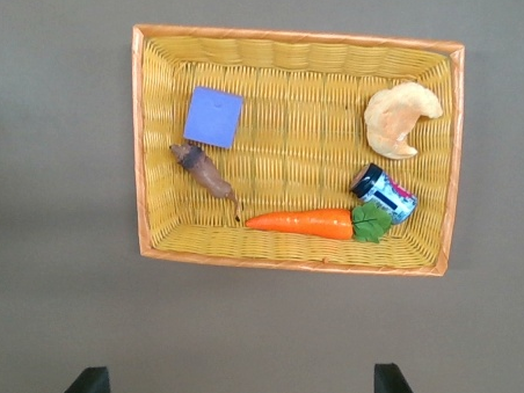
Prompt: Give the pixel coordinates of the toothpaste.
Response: I can't find the toothpaste in this picture.

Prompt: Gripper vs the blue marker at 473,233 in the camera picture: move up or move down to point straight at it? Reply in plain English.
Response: I can't tell, because I don't see any blue marker.

Prompt: Find a yellow tray and give the pixel.
Response: 293,44

